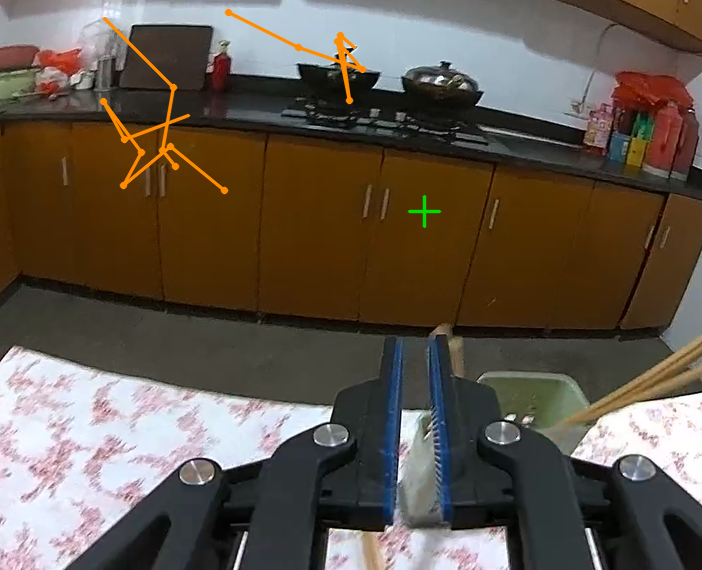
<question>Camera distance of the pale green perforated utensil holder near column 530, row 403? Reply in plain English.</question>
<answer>I'd estimate 33.8 cm.</answer>
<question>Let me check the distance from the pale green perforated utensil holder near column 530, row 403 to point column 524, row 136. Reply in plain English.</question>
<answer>approx 173.6 cm</answer>
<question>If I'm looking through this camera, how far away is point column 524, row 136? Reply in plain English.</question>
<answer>Depth: 176.3 cm.</answer>
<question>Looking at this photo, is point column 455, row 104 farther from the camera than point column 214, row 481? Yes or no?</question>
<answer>Yes</answer>
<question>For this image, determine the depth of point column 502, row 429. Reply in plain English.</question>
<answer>Its depth is about 7.9 cm.</answer>
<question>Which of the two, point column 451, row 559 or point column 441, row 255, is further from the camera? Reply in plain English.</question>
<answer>Point column 441, row 255, it's more distant.</answer>
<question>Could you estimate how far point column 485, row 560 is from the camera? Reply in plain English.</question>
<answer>Point column 485, row 560 sits about 31.6 cm away.</answer>
